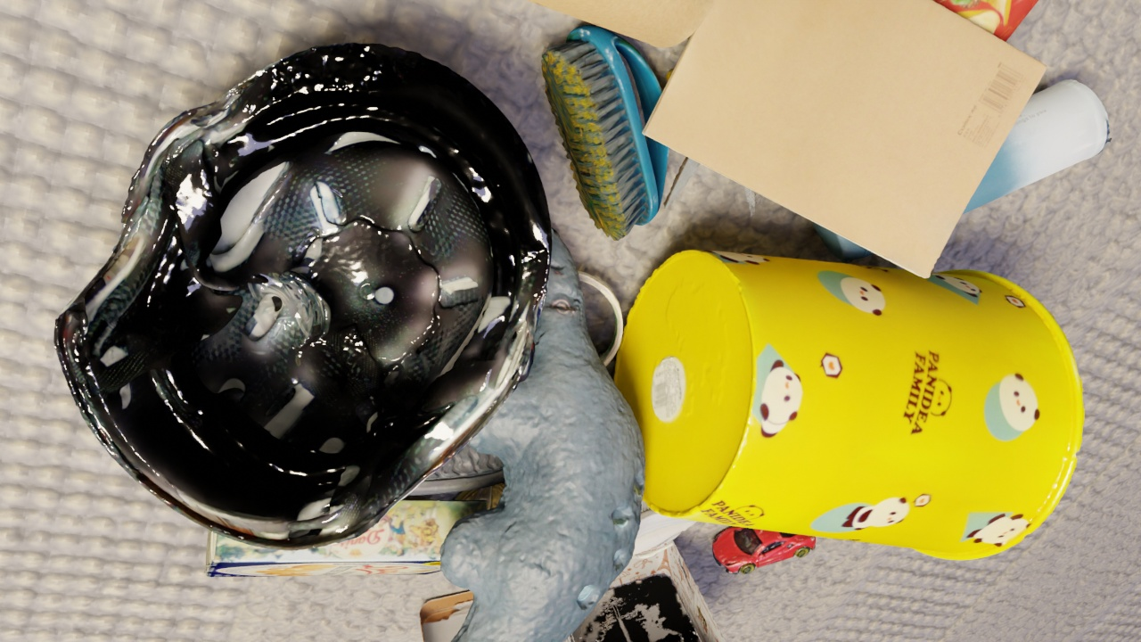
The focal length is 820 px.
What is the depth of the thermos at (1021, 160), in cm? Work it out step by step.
Opposite edges: (825, 243), (1103, 105)
Real size across the line of sight ≈ 23.7 cm
Size in the image = √((1103 - 825)² + (243 - 105)²) = 310 px
Depth = focal length × real size / size in the image = 820 × 23.7 / 310 = 62.7 cm
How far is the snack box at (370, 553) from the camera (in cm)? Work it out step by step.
Opposite edges: (208, 537), (450, 530)
Real size across the line of sight ≈ 18.3 cm
Size in the image = √((450 - 208)² + (537 - 530)²) = 242 px
Depth = focal length × real size / size in the image = 820 × 18.3 / 242 = 62.0 cm
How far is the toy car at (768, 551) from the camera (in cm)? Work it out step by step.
Opposite edges: (713, 539), (813, 549)
Real size across the line of sight ≈ 10.4 cm
Size in the image = √((813 - 713)² + (549 - 539)²) = 100 px
Depth = focal length × real size / size in the image = 820 × 10.4 / 100 = 85.3 cm
